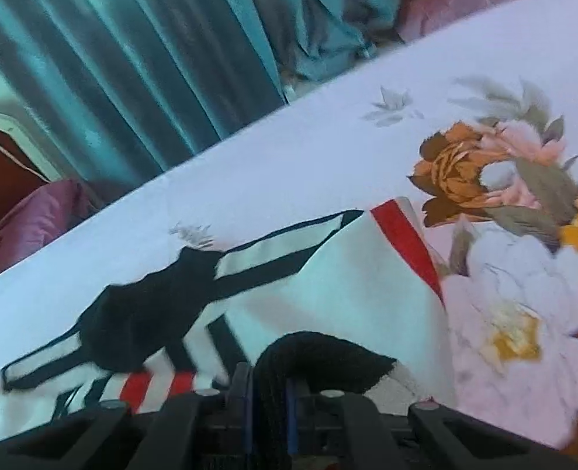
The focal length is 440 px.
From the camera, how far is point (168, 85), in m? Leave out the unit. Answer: 1.439
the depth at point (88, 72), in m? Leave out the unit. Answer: 1.342
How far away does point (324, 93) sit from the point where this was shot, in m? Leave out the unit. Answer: 0.488
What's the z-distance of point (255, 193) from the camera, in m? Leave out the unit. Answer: 0.412
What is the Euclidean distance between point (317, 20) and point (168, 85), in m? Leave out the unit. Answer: 0.564
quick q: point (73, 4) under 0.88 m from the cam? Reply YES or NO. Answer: NO
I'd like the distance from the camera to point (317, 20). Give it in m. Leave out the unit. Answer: 1.340
